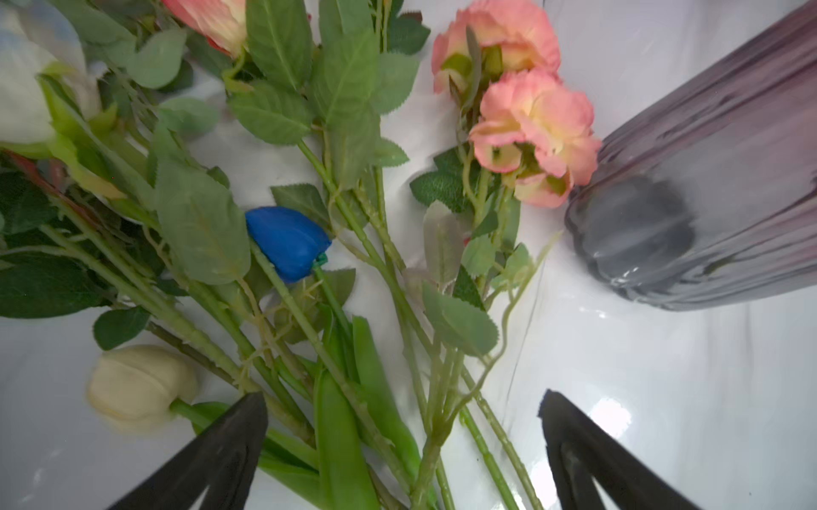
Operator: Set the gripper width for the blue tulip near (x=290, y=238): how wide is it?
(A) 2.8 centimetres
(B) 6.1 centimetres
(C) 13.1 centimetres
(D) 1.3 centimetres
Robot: (A)
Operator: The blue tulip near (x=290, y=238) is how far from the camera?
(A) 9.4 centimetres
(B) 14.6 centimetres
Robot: (B)
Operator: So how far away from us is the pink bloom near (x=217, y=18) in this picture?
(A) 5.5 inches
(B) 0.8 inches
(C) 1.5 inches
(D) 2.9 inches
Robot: (A)
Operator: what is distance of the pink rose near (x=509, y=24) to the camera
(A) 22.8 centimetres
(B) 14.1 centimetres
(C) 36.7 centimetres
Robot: (B)
